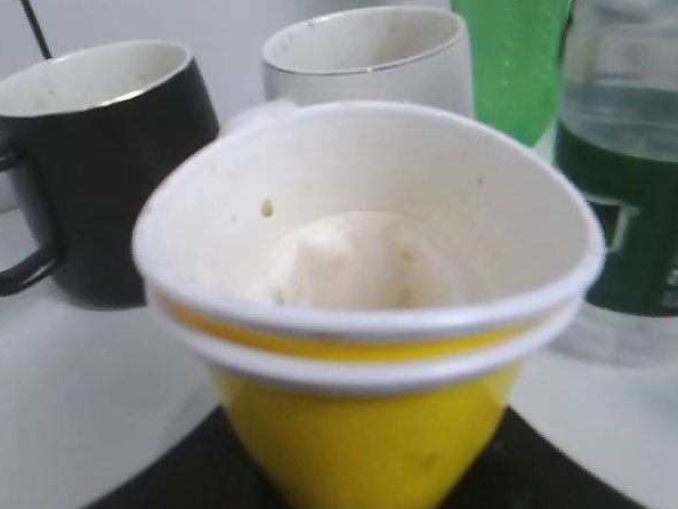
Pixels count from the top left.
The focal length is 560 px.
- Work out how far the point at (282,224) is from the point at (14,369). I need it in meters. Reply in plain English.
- The distance separating the point at (282,224) and the point at (14,369) is roughly 0.163 m.
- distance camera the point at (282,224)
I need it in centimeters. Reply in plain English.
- From the lens, the point at (282,224) is about 11.2 cm away.
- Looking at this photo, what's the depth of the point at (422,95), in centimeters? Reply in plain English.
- The point at (422,95) lies at roughly 19.8 cm from the camera.
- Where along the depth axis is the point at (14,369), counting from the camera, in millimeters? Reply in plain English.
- The camera sees the point at (14,369) at a depth of 219 mm.
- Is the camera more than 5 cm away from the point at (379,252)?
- Yes
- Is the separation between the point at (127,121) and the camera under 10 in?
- Yes
